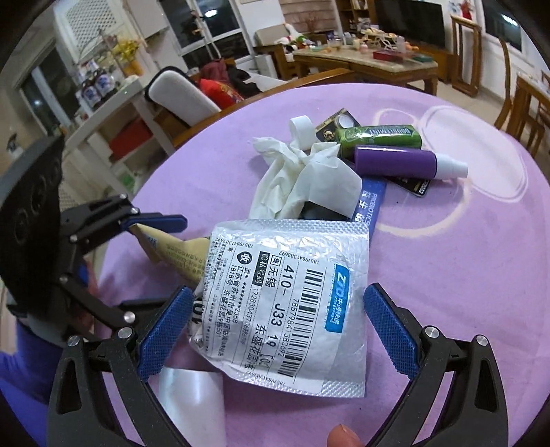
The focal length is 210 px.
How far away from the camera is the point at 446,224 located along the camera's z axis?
0.423 ft

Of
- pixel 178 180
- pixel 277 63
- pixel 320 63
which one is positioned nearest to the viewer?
pixel 178 180

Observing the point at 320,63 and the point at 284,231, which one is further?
the point at 320,63

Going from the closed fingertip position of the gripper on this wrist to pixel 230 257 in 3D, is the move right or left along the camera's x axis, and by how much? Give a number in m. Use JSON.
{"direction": "left", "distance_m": 0.025}

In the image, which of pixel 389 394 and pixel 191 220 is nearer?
pixel 389 394

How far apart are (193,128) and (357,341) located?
953 mm

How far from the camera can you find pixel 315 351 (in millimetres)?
93

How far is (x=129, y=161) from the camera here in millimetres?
1141

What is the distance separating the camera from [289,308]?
100 millimetres

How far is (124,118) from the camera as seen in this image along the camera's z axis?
34.91 inches

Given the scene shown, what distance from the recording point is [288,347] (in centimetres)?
9.4

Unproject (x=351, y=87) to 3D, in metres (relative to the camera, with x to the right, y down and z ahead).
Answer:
(0.126, -0.241, 0.286)

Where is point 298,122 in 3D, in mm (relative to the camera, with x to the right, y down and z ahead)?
(20, -103, 186)

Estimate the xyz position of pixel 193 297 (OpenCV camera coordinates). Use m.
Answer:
(-0.046, 0.037, 0.108)

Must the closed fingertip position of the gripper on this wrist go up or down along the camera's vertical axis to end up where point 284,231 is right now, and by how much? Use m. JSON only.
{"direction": "up", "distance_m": 0.036}

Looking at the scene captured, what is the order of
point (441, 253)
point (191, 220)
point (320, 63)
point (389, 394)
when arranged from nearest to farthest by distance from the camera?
1. point (389, 394)
2. point (441, 253)
3. point (191, 220)
4. point (320, 63)

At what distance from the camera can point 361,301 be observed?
103 mm

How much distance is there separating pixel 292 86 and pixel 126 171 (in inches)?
47.14

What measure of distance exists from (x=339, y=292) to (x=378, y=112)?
25.2 cm

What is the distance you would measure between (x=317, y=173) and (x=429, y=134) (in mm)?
181

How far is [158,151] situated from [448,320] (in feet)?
5.020

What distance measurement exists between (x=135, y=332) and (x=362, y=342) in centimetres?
10.8

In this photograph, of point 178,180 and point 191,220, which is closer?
point 191,220

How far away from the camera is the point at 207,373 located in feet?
0.314

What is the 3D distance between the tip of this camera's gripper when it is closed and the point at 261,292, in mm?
29

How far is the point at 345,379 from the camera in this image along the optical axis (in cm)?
8.9

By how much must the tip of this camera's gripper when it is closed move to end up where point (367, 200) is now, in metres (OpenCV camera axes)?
(0.068, -0.059, 0.021)
